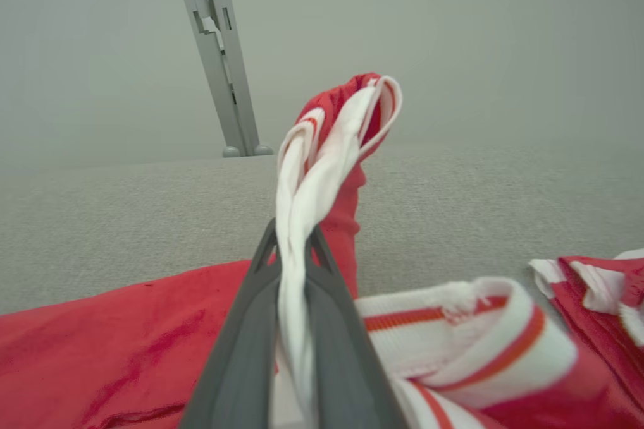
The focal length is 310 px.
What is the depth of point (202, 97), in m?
0.625
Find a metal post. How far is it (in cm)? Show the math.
Location: (219, 63)
Edge pixels: (204, 69), (243, 59)
Size in the image = √((243 − 204)² + (69 − 59)²) = 40 px
Actual size ≈ 7.9 cm
Distance from the camera = focal length × actual size / size in the image = 310 × 7.9 / 40 = 61.2 cm
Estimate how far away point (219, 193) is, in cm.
31.5
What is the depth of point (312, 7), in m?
0.513
